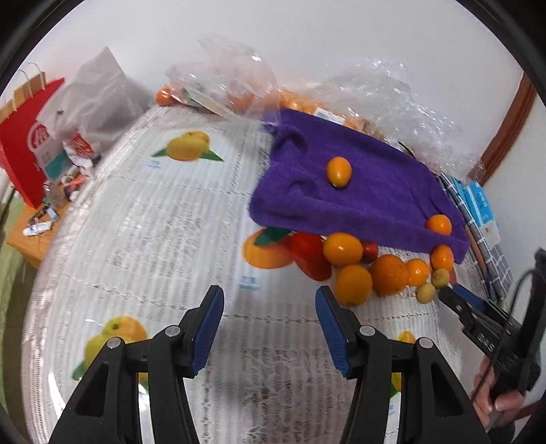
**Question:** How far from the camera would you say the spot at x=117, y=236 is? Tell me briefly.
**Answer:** Its depth is about 5.9 inches.

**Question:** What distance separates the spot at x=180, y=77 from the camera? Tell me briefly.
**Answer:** About 8.5 inches.

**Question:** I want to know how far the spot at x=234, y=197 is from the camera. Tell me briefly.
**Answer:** It's 8.0 inches away.

